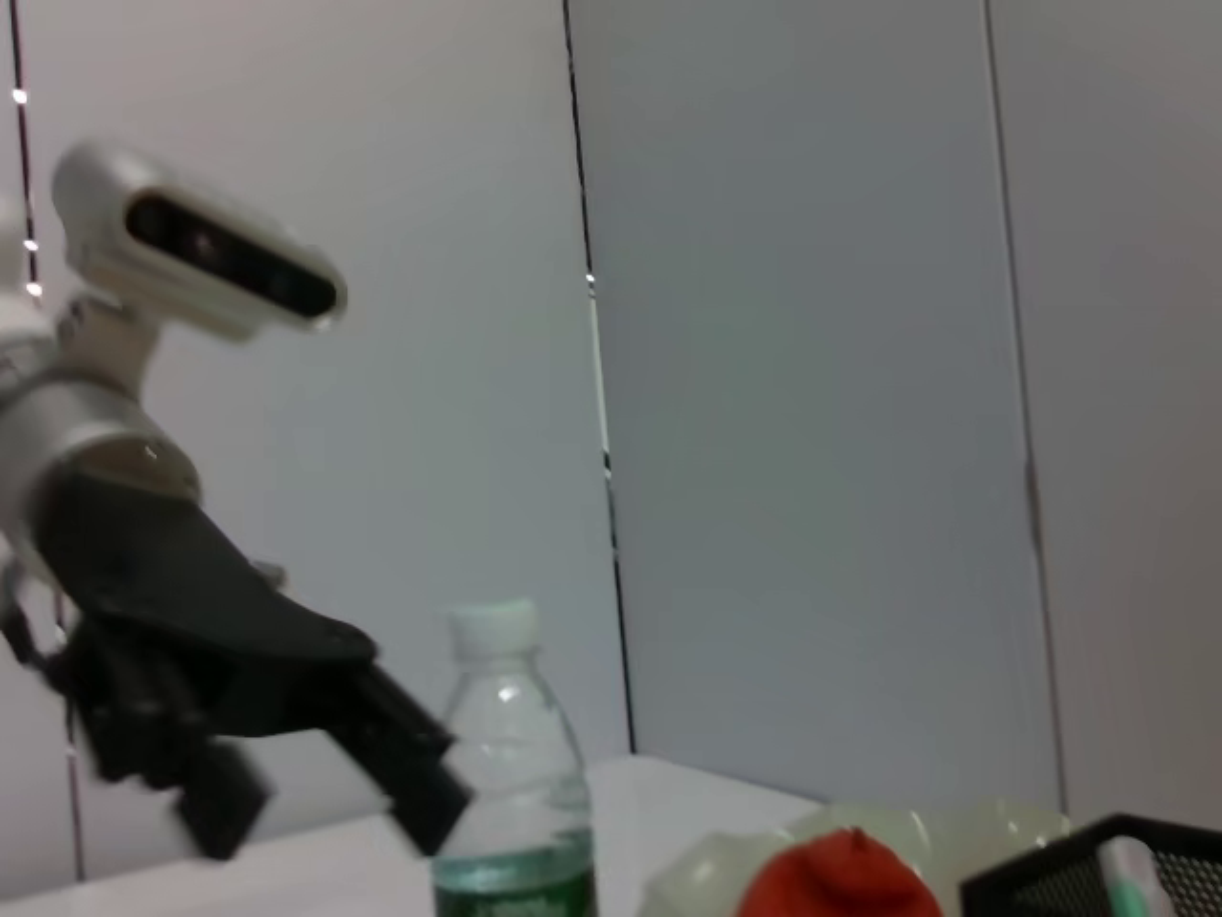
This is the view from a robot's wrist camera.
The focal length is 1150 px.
[request] Which way, up or down in the image, would the bottle have to slide to end up at the cap at (x=489, y=631)?
(A) up
(B) down
[reply] A
[request] Is a gripper opening of 1.8 inches wide enough to fit around the cap at (x=489, y=631)?
(A) Yes
(B) No
[reply] A
